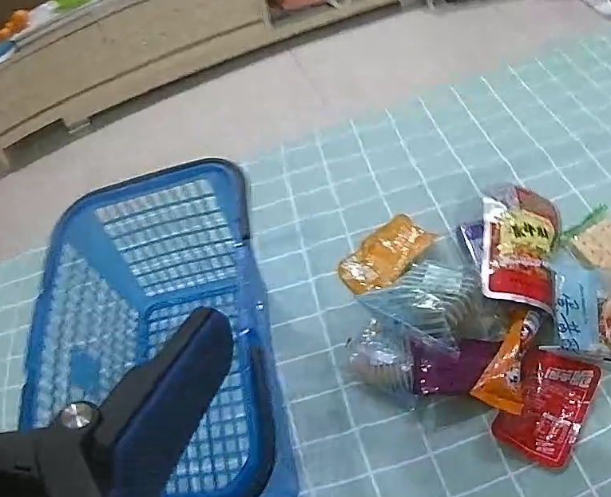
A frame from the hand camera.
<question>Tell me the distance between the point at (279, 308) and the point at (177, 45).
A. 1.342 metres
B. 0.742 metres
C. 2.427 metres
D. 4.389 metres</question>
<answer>A</answer>
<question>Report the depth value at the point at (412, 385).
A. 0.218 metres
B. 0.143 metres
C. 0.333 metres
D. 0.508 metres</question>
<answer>C</answer>
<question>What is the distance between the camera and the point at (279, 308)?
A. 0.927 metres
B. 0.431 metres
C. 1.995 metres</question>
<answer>B</answer>
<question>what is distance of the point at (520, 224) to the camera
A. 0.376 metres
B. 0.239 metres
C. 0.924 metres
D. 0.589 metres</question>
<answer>A</answer>
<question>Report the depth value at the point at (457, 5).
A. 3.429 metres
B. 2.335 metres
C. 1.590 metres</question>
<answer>C</answer>
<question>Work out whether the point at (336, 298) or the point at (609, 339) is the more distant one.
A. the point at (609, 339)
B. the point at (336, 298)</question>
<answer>B</answer>
